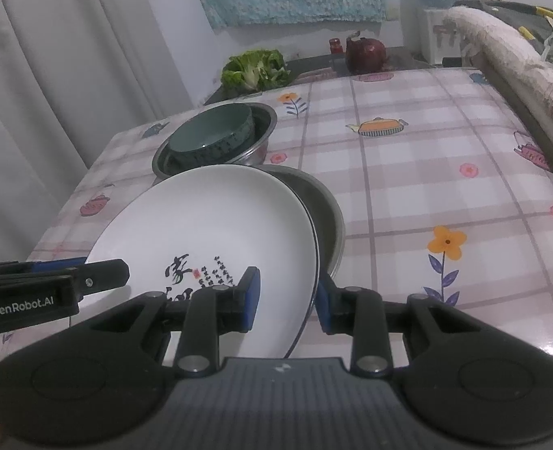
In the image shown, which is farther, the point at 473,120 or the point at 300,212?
the point at 473,120

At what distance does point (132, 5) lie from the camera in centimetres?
125.7

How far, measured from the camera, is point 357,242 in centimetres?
25.4

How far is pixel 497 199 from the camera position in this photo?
0.230 m

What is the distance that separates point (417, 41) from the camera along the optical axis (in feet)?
5.300

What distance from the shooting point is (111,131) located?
146.3 centimetres

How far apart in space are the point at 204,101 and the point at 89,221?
1648 mm

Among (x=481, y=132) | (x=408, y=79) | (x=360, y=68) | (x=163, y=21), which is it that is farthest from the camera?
(x=163, y=21)

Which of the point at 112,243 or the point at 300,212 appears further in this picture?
the point at 112,243

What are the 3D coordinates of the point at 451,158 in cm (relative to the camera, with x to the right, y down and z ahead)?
(18.9, -6.9, 28.5)

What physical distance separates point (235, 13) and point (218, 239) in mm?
2139

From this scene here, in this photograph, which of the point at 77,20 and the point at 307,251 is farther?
the point at 77,20

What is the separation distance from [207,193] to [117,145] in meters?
0.530

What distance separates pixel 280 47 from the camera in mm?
1909

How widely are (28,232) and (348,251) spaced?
1392 millimetres

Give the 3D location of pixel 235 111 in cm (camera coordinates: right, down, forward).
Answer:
(-5.5, -15.0, 38.2)

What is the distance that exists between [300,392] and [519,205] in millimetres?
281

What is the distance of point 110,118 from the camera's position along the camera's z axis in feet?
4.717

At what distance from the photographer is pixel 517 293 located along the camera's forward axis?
171 mm

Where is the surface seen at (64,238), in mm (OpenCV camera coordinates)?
(-345, 28, 408)

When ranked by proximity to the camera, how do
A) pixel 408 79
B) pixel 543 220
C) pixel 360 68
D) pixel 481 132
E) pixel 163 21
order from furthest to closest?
1. pixel 163 21
2. pixel 360 68
3. pixel 408 79
4. pixel 481 132
5. pixel 543 220

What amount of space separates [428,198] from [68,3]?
1839 millimetres

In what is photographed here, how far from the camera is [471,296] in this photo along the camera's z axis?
18.6cm
